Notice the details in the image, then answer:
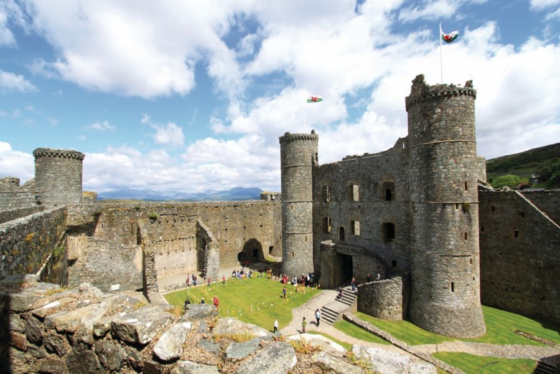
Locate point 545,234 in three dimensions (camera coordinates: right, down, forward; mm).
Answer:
(14934, 2679, 16219)

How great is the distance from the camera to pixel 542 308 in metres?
16.6

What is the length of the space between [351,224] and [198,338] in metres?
21.0

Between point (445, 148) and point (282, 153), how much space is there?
13948mm

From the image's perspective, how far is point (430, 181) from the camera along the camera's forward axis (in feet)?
52.5

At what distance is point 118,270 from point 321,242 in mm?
16090

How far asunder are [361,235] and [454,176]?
8900mm

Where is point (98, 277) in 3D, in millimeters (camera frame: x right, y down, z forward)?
(-13330, 6631, 21109)

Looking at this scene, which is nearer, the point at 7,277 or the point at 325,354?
the point at 325,354

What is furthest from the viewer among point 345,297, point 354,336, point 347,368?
point 345,297

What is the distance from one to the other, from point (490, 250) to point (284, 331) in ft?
46.1

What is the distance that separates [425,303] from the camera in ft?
53.8

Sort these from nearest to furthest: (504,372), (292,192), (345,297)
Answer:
(504,372), (345,297), (292,192)

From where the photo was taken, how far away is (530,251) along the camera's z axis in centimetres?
1683

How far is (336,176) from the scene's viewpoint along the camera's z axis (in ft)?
79.8

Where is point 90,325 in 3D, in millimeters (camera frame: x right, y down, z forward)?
(-2681, 1950, 4078)

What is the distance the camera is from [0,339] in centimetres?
419

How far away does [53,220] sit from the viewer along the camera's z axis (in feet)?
38.8

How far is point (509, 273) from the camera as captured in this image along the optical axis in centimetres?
1773

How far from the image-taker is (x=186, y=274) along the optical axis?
87.2ft

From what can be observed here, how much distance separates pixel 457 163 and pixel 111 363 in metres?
16.9

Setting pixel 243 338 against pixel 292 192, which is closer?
pixel 243 338
